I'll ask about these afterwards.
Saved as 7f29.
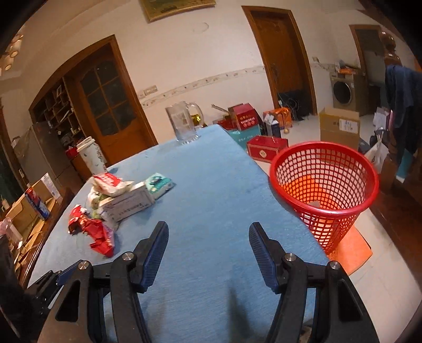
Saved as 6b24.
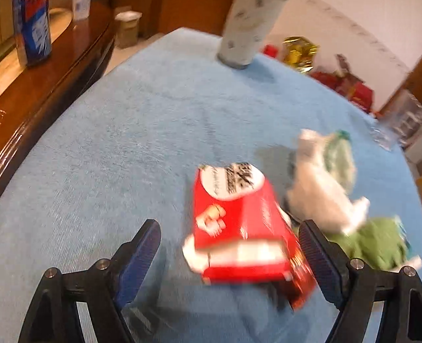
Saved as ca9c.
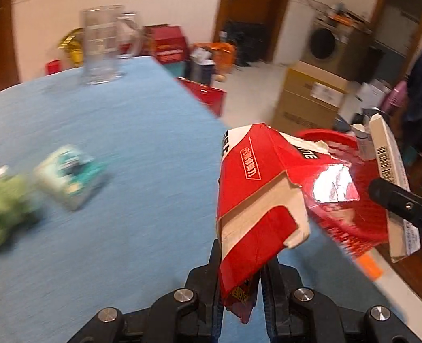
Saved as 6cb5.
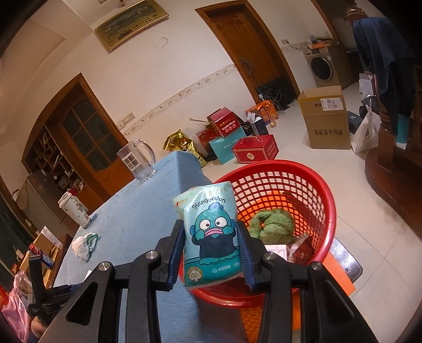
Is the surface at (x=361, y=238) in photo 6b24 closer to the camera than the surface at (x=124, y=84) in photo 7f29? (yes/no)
Yes

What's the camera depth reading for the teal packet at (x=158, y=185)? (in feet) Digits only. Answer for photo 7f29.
1.1

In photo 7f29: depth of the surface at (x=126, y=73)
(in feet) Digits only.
5.2

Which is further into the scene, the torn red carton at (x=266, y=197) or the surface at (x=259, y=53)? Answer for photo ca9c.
surface at (x=259, y=53)

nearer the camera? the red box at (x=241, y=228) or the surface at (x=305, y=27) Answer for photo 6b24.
red box at (x=241, y=228)

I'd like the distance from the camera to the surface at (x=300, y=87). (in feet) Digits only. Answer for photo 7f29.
7.4

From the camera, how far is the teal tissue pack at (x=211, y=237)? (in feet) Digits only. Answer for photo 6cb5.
0.3

